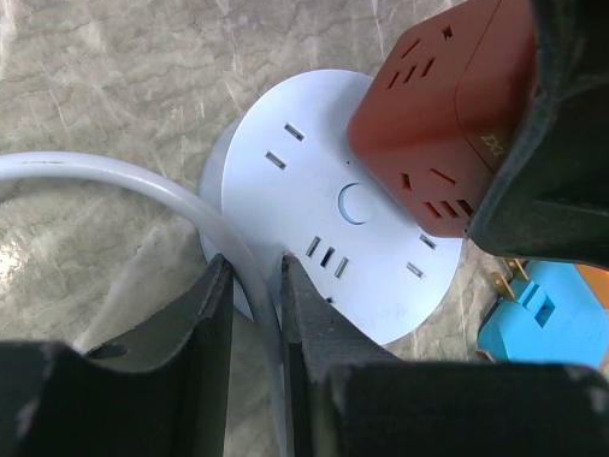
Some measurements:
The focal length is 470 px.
Compute the depth difference, the spot at x=176, y=250 minus the spot at x=158, y=334. (in inches) Just the number. 3.2
Taking depth into account, what's the distance between the spot at x=379, y=126 and the spot at x=158, y=334? (in inches) Just the number. 3.5
Distance of the spot at x=276, y=282 from camera < 10 inches? Yes or no? Yes
